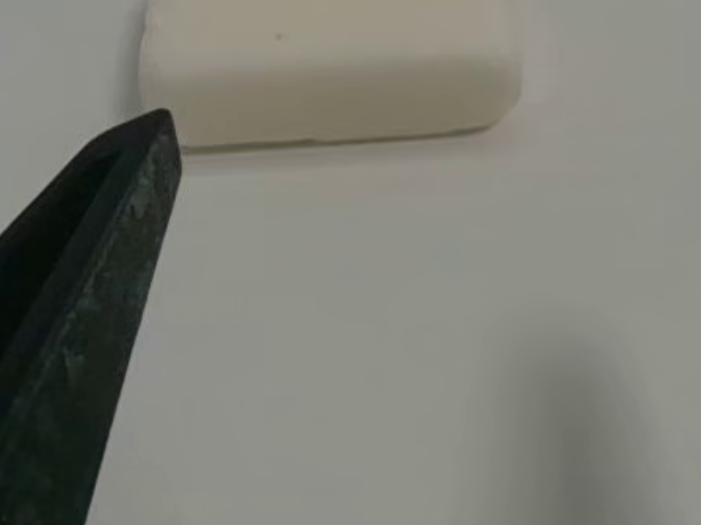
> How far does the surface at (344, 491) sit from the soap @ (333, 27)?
100 millimeters
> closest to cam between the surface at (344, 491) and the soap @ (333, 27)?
the surface at (344, 491)
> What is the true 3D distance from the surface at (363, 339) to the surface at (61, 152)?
90 millimeters
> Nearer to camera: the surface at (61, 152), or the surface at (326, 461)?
the surface at (326, 461)
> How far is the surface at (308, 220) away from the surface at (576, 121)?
68 millimeters
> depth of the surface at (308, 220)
225 millimeters
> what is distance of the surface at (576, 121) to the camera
236 millimeters
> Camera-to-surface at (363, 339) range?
204 millimeters
